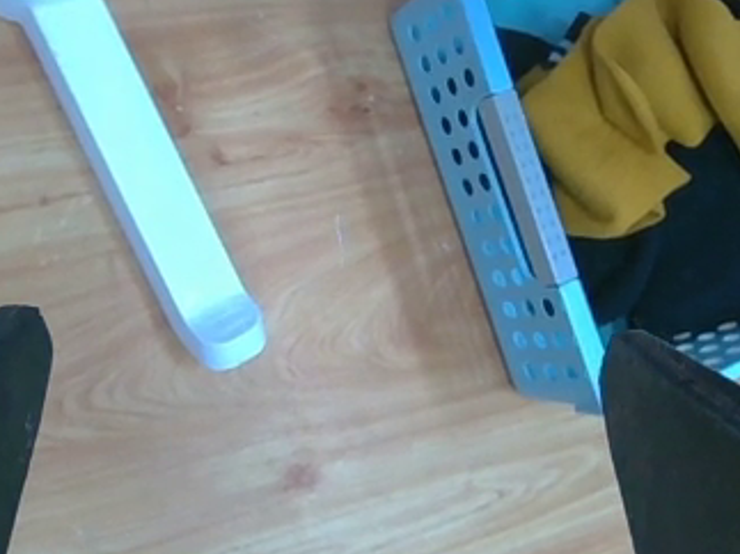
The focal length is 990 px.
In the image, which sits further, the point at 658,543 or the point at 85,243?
the point at 85,243

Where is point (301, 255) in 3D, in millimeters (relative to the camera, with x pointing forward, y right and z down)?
(435, -31, -10)

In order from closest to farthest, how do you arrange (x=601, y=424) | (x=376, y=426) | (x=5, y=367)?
1. (x=5, y=367)
2. (x=376, y=426)
3. (x=601, y=424)

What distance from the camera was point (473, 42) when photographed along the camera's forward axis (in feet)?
1.268

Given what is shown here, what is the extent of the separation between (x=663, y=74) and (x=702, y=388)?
1.165ft

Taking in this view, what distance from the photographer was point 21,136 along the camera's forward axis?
38.6 cm

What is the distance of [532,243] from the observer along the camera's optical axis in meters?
0.396

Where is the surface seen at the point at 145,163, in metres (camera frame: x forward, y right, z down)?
(0.386, -0.090, -0.045)

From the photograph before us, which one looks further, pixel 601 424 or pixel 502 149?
pixel 601 424

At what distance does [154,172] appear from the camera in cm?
38.8

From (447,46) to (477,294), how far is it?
120mm

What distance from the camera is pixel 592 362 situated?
1.301 ft

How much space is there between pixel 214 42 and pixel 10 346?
31.5cm

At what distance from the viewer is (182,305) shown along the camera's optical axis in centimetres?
38.8

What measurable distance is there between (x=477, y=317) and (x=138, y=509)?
178mm

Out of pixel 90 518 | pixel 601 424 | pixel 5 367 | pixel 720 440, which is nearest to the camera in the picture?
pixel 720 440

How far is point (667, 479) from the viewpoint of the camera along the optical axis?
4.82 inches

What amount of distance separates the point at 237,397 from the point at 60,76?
150 mm

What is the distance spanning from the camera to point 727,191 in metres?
0.463

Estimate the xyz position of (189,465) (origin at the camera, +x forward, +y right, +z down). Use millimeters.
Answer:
(407, -75, 77)

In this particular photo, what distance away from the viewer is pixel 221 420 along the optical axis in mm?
414

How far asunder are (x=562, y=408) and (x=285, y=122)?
0.193 meters
